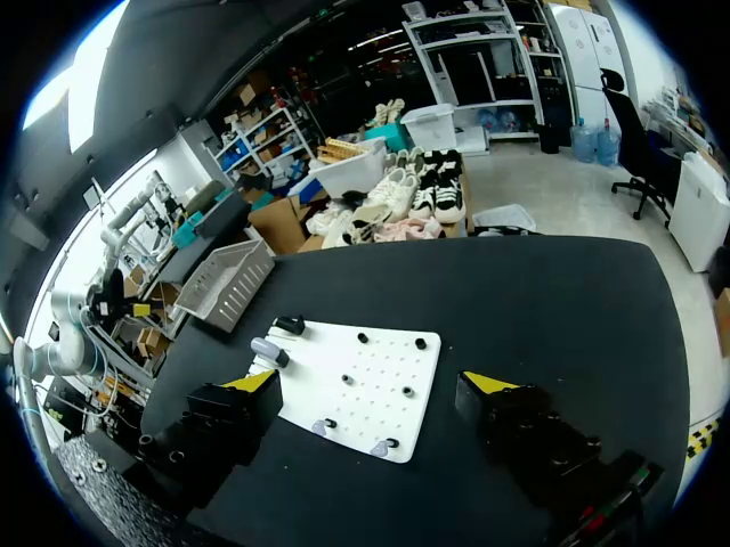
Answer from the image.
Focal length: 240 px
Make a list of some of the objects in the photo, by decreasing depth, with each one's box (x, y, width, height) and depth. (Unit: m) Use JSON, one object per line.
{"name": "cardboard box", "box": [259, 145, 22, 18], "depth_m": 3.249}
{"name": "cardboard box", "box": [249, 196, 57, 58], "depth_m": 1.579}
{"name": "white plastic bin", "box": [309, 137, 78, 61], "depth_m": 1.128}
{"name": "cardboard box", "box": [298, 235, 26, 18], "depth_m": 1.087}
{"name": "white plastic bin", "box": [400, 104, 57, 46], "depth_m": 1.086}
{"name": "black sneaker", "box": [408, 169, 31, 51], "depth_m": 0.849}
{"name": "white sneaker", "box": [336, 204, 55, 43], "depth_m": 0.838}
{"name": "black sneaker", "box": [433, 168, 32, 56], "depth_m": 0.778}
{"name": "grey plastic basket", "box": [176, 242, 98, 91], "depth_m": 0.659}
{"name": "white pegboard", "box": [266, 321, 174, 142], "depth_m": 0.272}

